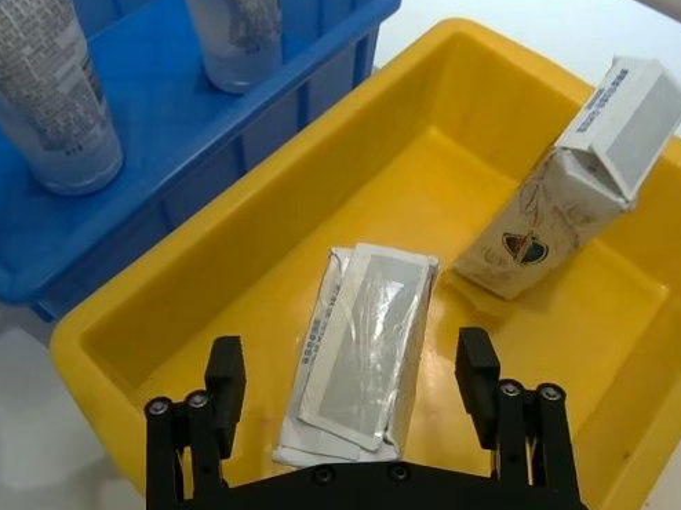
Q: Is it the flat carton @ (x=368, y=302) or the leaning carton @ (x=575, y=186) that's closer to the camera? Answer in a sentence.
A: Measured from the camera, the closer of the flat carton @ (x=368, y=302) and the leaning carton @ (x=575, y=186) is the flat carton.
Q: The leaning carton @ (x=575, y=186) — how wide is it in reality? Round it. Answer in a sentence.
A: To fit around the leaning carton @ (x=575, y=186), the fingers should spread 3 cm.
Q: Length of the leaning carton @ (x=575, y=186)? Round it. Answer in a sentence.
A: The span of the leaning carton @ (x=575, y=186) along its longest direction is 11 cm.
